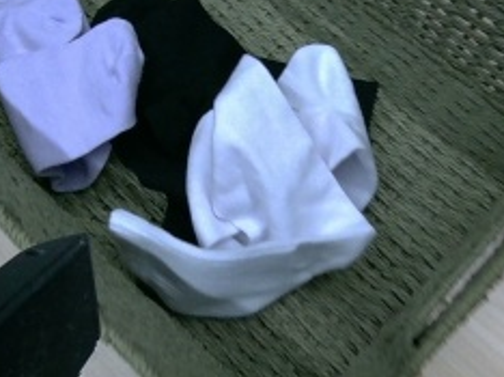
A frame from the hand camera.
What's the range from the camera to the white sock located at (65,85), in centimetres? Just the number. 29.4
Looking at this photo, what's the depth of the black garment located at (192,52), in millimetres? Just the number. 306
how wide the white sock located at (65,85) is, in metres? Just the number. 0.077
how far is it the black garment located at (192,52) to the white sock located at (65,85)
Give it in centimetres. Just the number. 8.3
